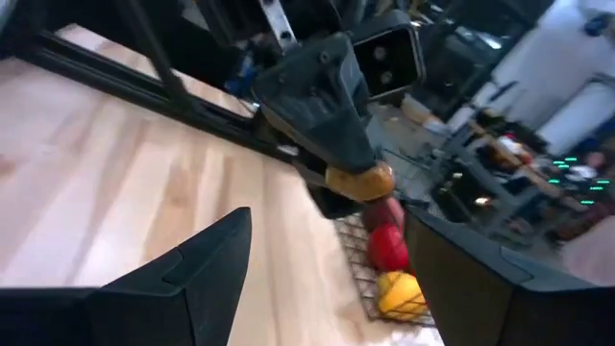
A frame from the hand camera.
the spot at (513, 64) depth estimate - 443 centimetres
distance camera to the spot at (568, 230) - 343 centimetres
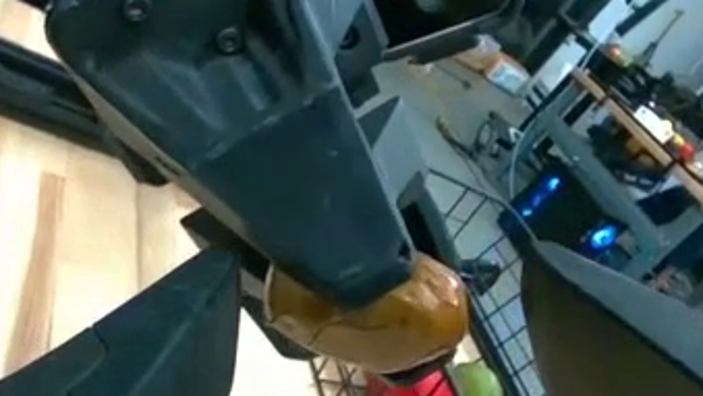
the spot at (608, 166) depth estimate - 359 centimetres
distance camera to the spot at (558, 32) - 512 centimetres
